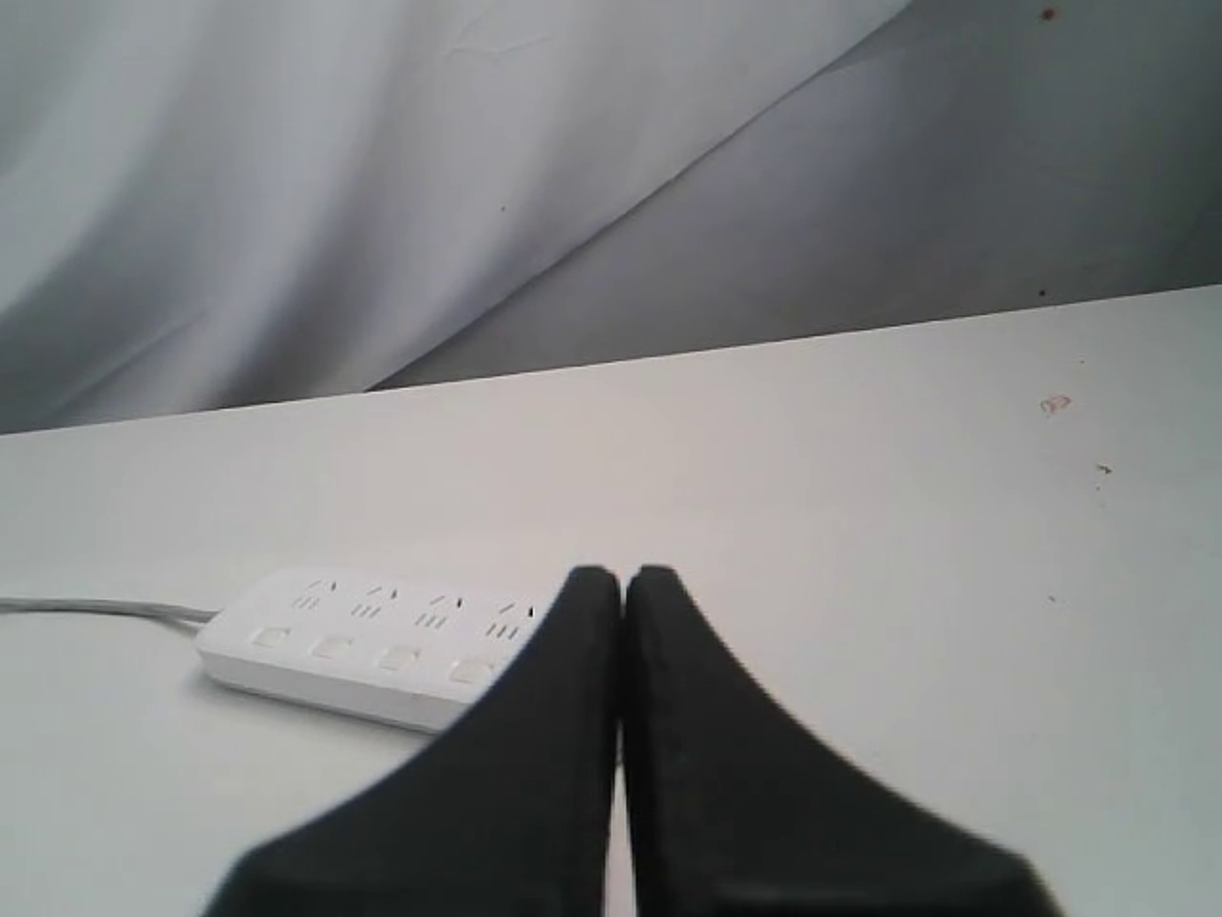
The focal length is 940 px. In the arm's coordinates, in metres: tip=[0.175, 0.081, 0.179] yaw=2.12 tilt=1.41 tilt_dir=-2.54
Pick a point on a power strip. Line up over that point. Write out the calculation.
Power strip: pixel (361, 648)
Where the gripper would land: below the picture
Offset right in the picture ≈ -0.166 m
Offset up in the picture ≈ 0.239 m
Picture right, in the arm's axes = (cos(yaw), sin(yaw)) = (cos(2.12), sin(2.12)) = (-0.522, 0.853)
Picture up, in the arm's axes = (-sin(yaw), cos(yaw)) = (-0.853, -0.522)
Move = offset right · picture right + offset up · picture up = -0.166 · (-0.522, 0.853) + 0.239 · (-0.853, -0.522) = (-0.117, -0.266) m
Goal = tip + move = (0.175, 0.081) + (-0.117, -0.266) = (0.058, -0.185) m
Distance to move = √((-0.117)² + (-0.266)²) = 0.291 m
Lined up to begin with (within 0.02 m)? 0.291 ≥ 0.02, so no
